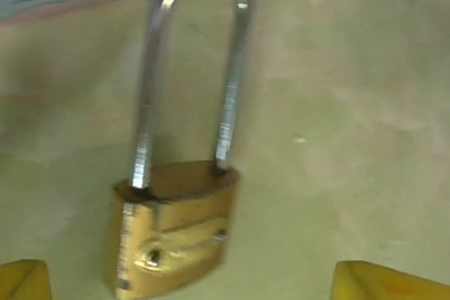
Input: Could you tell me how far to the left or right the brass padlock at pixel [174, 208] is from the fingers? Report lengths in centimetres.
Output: From here, 0.3 centimetres to the left.
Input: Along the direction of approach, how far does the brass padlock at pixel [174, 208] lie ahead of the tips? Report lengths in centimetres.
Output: Approx. 1.3 centimetres.
